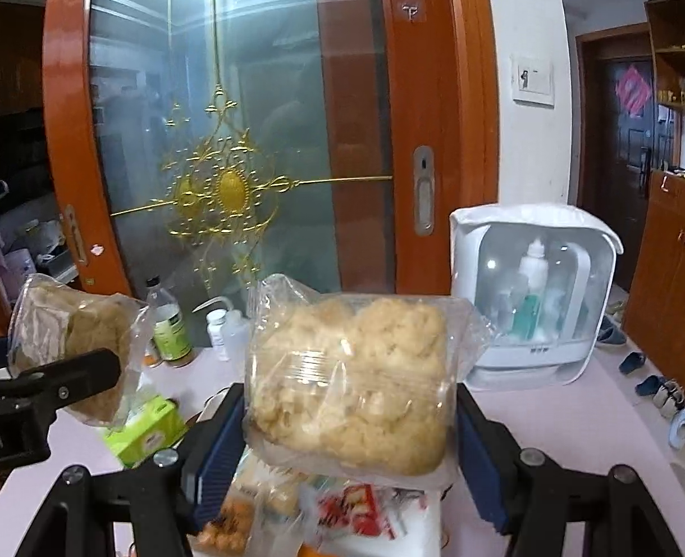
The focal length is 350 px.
Query: From where this photo was taken, how far away is point (588, 276)? Roughly is fine.
Result: 42 cm
Query: Give the depth of point (633, 325) relative to the camera. Roughly is fine.
Result: 157 cm
Query: How far does point (458, 549) lie from the point of view of this shot? Roughly is fine.
Result: 29 cm
Query: What depth does the camera see point (485, 364) at? Roughly is fine.
Result: 49 cm
Query: Less than 4.1 cm between the lens and point (411, 349)? Reply YES or NO.
Result: NO
Query: So how far away from us is point (467, 64) in this picture? Roughly is fine.
Result: 47 cm
